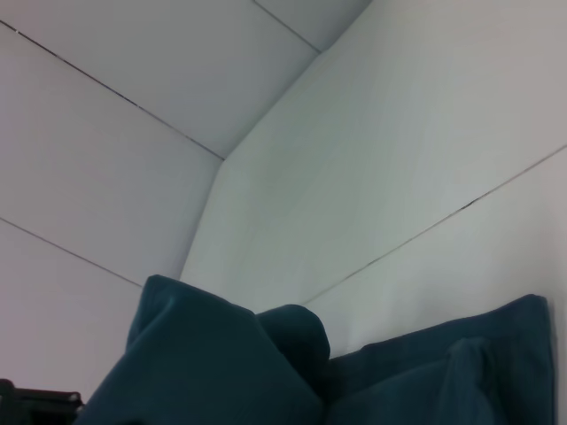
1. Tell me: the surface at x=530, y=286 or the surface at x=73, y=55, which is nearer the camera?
Closer: the surface at x=530, y=286
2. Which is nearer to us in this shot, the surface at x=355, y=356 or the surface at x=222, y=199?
The surface at x=355, y=356 is in front.
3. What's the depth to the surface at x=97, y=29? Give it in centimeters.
103.3 cm, roughly.
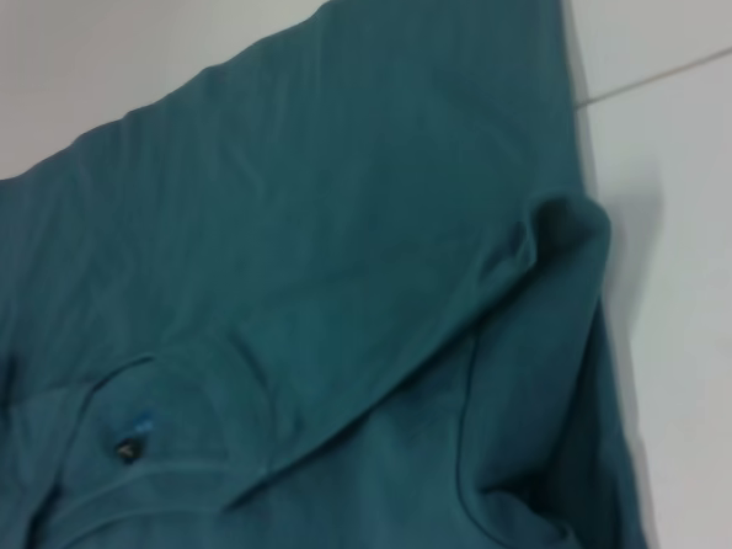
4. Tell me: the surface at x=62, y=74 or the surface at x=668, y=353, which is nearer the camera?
Closer: the surface at x=668, y=353
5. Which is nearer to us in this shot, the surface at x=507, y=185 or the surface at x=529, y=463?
The surface at x=529, y=463 is in front.
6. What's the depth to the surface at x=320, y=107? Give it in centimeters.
48.6 cm, roughly.
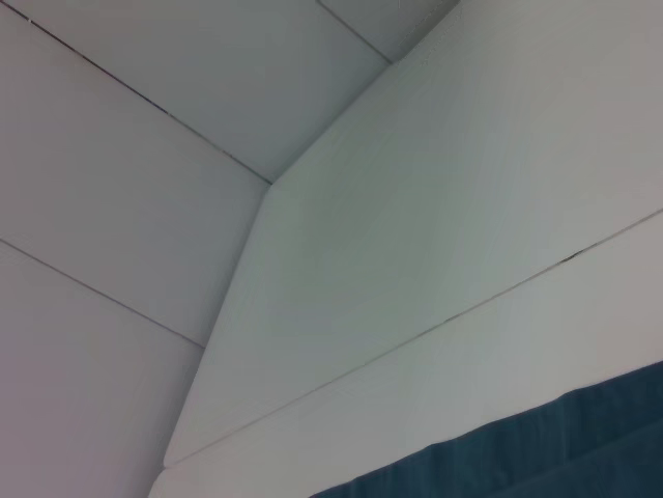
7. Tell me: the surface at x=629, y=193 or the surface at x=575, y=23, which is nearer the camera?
Closer: the surface at x=629, y=193
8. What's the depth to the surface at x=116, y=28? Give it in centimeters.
103.2 cm, roughly.
